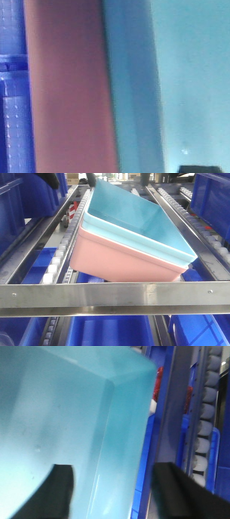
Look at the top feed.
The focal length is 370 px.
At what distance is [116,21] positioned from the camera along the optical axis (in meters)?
0.168

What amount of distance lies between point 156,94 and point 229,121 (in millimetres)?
172

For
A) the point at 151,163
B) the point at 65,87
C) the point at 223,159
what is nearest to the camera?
the point at 151,163

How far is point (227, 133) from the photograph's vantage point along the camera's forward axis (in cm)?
30.0

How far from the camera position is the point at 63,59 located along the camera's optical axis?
0.188m

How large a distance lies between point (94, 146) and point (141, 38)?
5.2cm

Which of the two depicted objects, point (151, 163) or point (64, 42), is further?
point (64, 42)

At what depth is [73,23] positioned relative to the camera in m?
0.182

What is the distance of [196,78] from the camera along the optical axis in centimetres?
29.4

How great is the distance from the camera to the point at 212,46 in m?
0.306

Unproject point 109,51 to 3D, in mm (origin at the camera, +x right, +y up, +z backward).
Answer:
(-2, 15, -169)

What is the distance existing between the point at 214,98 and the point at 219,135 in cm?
2.8

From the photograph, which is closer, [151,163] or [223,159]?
[151,163]

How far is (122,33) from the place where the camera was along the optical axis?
164 millimetres

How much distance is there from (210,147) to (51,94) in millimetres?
146

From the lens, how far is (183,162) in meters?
0.280

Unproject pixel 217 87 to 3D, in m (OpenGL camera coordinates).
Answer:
(0.077, -0.001, -0.303)

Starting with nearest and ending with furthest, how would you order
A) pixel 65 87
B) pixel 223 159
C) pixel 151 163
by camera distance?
pixel 151 163 → pixel 65 87 → pixel 223 159

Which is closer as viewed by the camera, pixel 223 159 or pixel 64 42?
pixel 64 42

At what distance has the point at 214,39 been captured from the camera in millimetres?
309

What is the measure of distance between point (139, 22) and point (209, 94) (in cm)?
15.8

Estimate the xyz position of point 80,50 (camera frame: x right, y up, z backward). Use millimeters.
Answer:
(-16, 17, -178)
